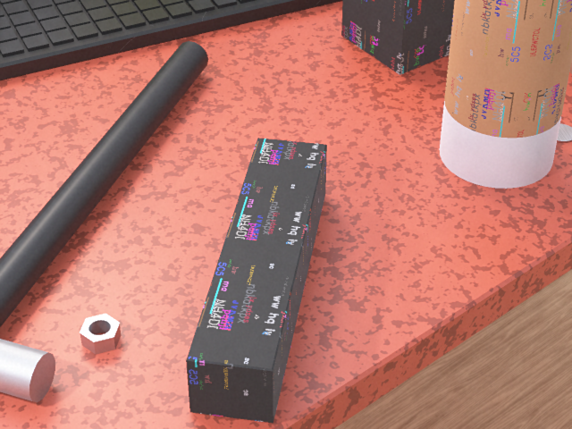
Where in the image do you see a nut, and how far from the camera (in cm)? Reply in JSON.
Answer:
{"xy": [99, 327], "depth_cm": 64.5}

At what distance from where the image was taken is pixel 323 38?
89.8cm

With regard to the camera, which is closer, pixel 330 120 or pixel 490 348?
pixel 330 120

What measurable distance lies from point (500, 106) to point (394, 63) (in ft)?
0.521

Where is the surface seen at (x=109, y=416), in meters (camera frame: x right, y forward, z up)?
(-0.092, 0.601, -0.105)

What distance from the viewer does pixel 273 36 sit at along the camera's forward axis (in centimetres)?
90.1

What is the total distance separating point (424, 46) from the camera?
856mm

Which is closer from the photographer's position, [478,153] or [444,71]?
[478,153]

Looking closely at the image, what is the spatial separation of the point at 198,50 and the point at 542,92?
10.25 inches

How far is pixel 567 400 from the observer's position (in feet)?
5.108

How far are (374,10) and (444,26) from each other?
0.054 meters

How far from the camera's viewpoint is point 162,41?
35.04 inches

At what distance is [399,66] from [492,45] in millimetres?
168

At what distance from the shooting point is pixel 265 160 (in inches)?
27.83

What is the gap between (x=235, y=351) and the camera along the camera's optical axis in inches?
22.88

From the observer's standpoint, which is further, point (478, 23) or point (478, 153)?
point (478, 153)

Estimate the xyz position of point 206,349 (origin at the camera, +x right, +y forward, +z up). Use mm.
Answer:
(-40, 582, -68)

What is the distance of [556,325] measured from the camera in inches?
65.68
